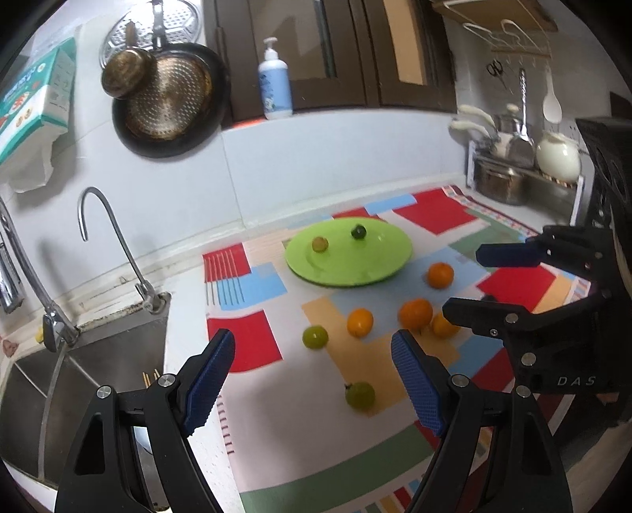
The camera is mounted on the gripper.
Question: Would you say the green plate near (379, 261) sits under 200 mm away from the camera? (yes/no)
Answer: No

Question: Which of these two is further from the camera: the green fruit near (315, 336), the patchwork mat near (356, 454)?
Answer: green fruit

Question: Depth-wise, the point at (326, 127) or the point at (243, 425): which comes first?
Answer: point at (243, 425)

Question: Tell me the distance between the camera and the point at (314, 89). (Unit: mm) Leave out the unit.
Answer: 457

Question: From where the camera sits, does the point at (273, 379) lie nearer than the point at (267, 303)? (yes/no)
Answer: Yes

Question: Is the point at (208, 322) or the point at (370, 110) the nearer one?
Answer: point at (208, 322)

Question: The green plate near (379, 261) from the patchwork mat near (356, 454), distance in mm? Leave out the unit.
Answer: 294

